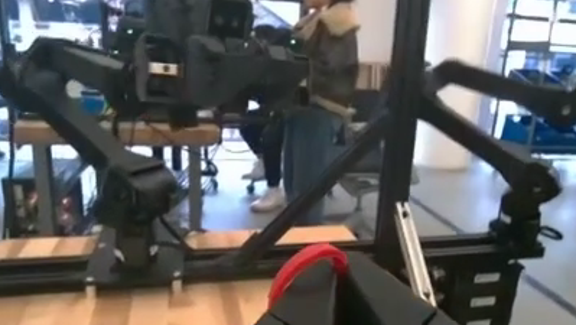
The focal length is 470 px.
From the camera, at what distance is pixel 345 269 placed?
0.094m

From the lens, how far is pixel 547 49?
14.108 feet

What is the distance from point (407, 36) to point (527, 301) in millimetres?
2174

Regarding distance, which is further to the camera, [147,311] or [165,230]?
[165,230]

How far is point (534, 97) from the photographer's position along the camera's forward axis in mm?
698

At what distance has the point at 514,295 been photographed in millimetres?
744

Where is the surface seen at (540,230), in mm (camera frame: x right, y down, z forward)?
(415, 111, 749)

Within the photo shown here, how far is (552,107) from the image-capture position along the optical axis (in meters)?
0.679

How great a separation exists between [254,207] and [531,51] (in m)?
3.061

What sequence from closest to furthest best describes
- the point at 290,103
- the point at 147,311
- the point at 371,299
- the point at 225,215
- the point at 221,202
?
the point at 371,299 → the point at 290,103 → the point at 147,311 → the point at 225,215 → the point at 221,202

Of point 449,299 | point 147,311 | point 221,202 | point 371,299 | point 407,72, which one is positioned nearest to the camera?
point 371,299

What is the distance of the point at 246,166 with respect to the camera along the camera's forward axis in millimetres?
3878

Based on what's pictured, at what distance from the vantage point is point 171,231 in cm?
67.5

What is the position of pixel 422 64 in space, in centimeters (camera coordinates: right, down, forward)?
(18.0, -13.1, 63.2)

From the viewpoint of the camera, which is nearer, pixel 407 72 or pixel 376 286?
pixel 376 286

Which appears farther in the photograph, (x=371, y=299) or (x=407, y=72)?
(x=407, y=72)

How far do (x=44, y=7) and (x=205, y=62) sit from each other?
413.3 cm

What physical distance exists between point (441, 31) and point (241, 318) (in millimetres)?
4049

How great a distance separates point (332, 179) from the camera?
64.2 cm

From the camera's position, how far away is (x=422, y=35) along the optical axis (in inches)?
24.49

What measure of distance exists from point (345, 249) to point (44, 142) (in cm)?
151.4

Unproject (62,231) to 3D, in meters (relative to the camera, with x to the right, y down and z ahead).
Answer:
(-0.989, 0.306, 2.051)

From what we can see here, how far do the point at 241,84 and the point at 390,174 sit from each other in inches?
12.79
